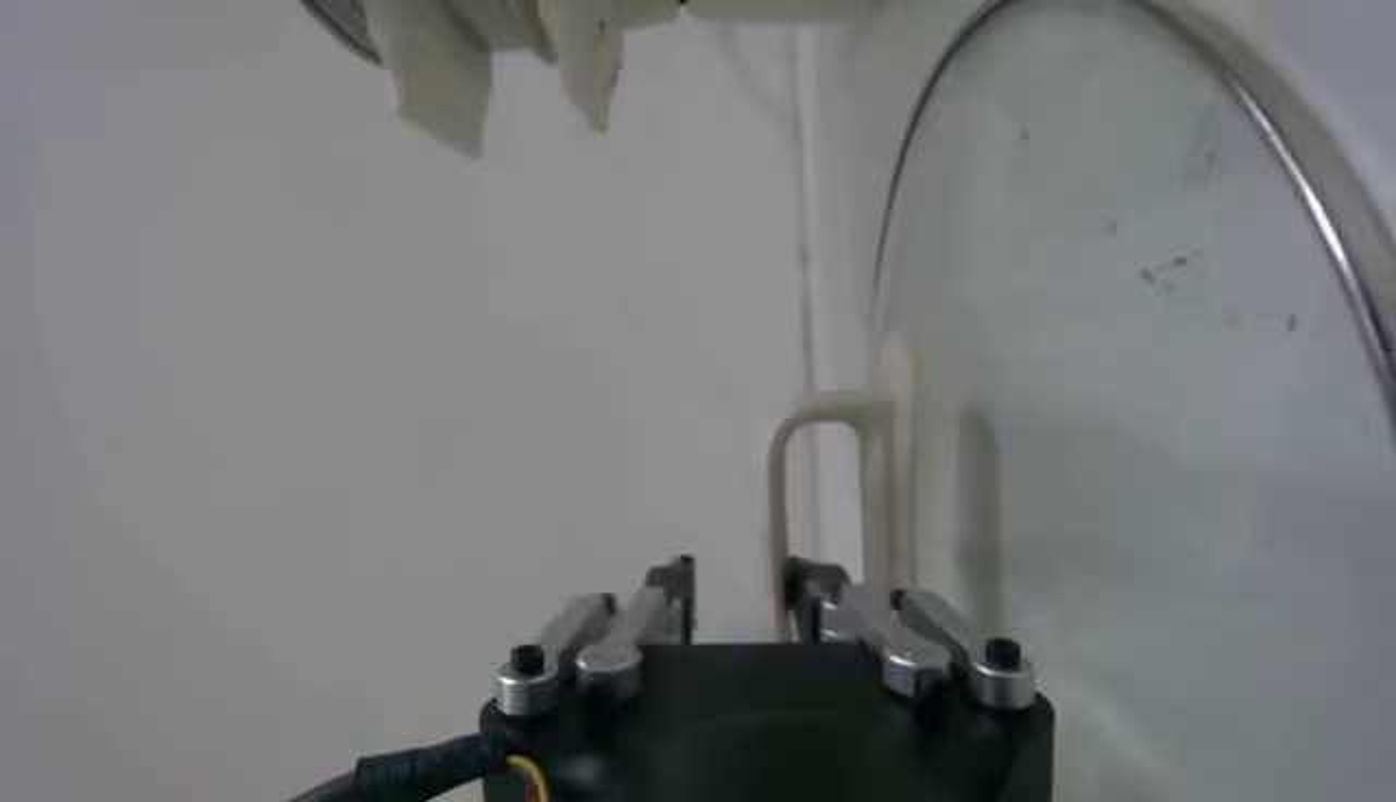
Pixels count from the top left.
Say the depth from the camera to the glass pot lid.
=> roughly 145 mm
